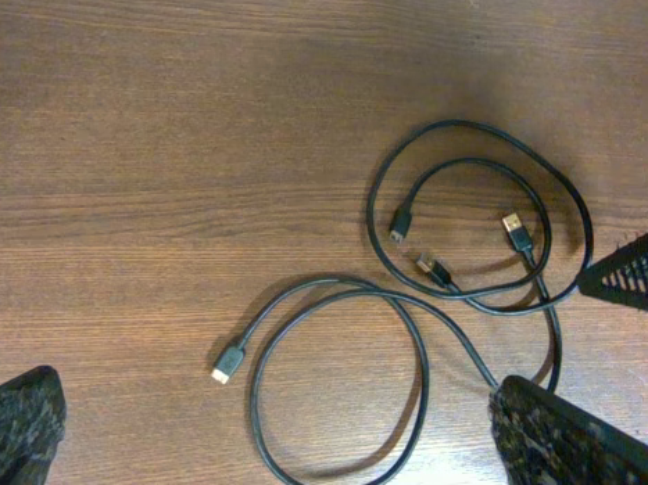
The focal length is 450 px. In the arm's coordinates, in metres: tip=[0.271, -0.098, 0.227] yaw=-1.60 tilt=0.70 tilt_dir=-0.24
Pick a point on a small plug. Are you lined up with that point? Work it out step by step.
Small plug: pixel (229, 359)
Going straight down, the gripper lands at: (228, 356)
Error right in the picture ≈ 0.002 m
Error up in the picture ≈ -0.002 m
Picture right, in the arm's axes = (cos(yaw), sin(yaw)) = (cos(-1.60), sin(-1.60)) = (-0.029, -1.000)
Picture up, in the arm's axes = (-sin(yaw), cos(yaw)) = (1.000, -0.029)
Move = error right · picture right + error up · picture up = 0.002 · (-0.029, -1.000) + (-0.002) · (1.000, -0.029) = (-0.002, -0.002) m
Target = tip + move = (0.271, -0.098) + (-0.002, -0.002) = (0.269, -0.100) m
Length of the move = √((-0.002)² + (-0.002)²) = 0.003 m
Lined up (within 0.02 m)? 0.003 < 0.02, so yes
